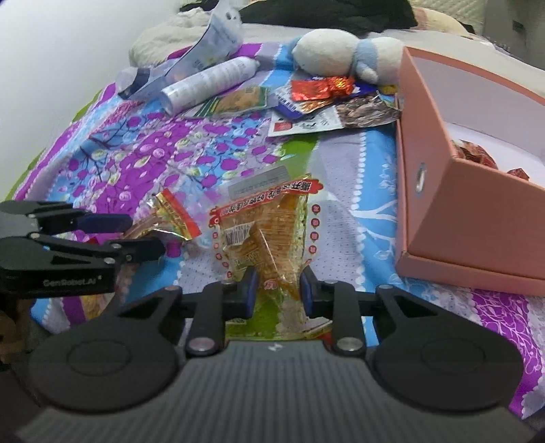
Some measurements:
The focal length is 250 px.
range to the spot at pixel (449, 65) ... 27.1 centimeters
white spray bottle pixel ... Can't see any white spray bottle
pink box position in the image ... (470, 211)
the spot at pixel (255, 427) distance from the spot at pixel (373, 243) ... 19.2 centimeters
